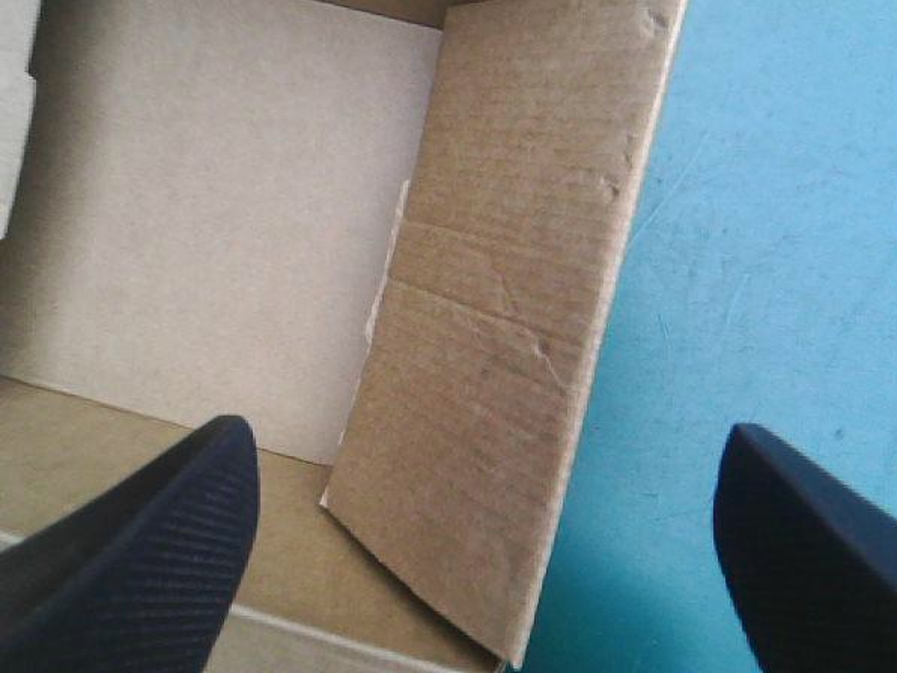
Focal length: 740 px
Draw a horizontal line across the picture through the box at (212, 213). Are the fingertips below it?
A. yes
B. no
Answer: A. yes
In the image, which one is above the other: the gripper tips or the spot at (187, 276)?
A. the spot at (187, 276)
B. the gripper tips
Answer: A. the spot at (187, 276)
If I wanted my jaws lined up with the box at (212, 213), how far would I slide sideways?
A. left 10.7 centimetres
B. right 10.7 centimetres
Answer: A. left 10.7 centimetres
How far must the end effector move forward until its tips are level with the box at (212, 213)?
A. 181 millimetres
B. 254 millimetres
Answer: A. 181 millimetres
